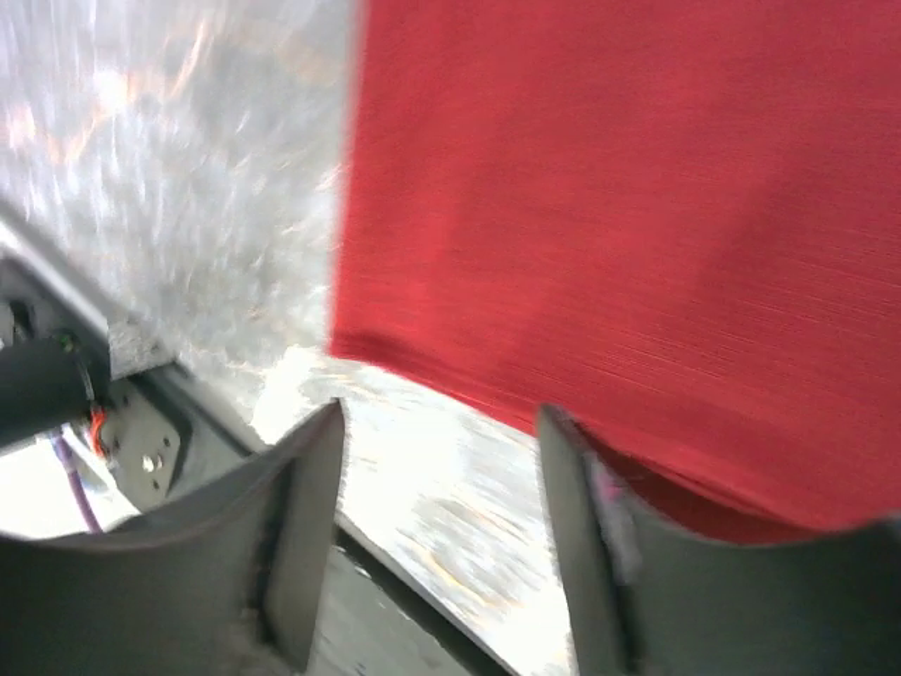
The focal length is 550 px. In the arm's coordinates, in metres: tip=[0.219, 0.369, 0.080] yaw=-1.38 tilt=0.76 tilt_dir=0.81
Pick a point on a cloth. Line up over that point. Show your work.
Cloth: pixel (624, 207)
Where the gripper would land: (526, 355)
Offset right in the image: about 0.031 m
Offset up in the image: about 0.054 m
Image right, in the arm's axes = (cos(yaw), sin(yaw)) = (cos(-1.38), sin(-1.38)) = (0.190, -0.982)
Image up, in the arm's axes = (-sin(yaw), cos(yaw)) = (0.982, 0.190)
Move = offset right * image right + offset up * image up = 0.031 * (0.190, -0.982) + 0.054 * (0.982, 0.190) = (0.059, -0.020) m
Goal = tip + move = (0.219, 0.369) + (0.059, -0.020) = (0.278, 0.349) m
Length of the move = sqrt(0.059^2 + (-0.020)^2) = 0.062 m
Lined up already (within 0.02 m)? 0.062 >= 0.02, so no
